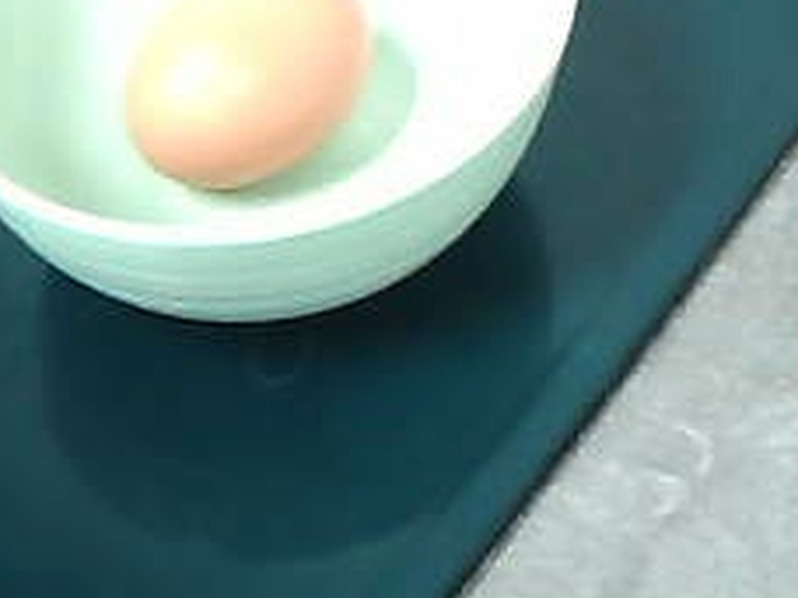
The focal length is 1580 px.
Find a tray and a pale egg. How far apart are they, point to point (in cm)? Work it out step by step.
Tray: at (180, 540), depth ≈ 31.5 cm
Pale egg: at (250, 68), depth ≈ 33.2 cm
Offset in the image plane ≈ 10.0 cm
Depth offset = 33.2 − 31.5 = 1.7 cm
Straight-line distance = √(offset in the image plane² + depth offset²) = √(10.0² + 1.7²) = 10.1 cm
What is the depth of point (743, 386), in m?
0.326
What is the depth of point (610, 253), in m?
0.343
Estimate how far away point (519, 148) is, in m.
0.305
